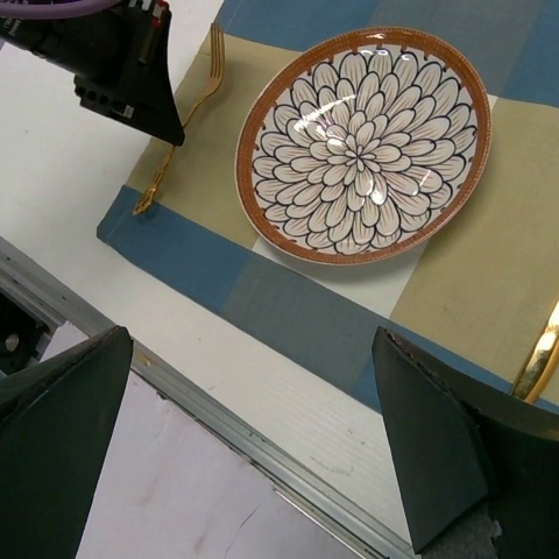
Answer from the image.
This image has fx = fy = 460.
How far forward along the approach axis does the placemat at column 473, row 294 sit relative to the gripper's fingertips? Roughly is fine. Reply in plain English. Roughly 5 inches ahead of the tips.
How far is the gold fork at column 217, row 35 laterally from where the fingertips are? Roughly is fine. Reply in plain English. 2 inches to the left, approximately.
How much more must the gripper move forward for its fingers to be level with the plate at column 361, row 150? Roughly is fine. Reply in plain English. About 10 inches.
The gold fork at column 217, row 35: how far in front of the fingers, along the direction the hand points? Roughly is fine. Reply in plain English. About 17 inches.
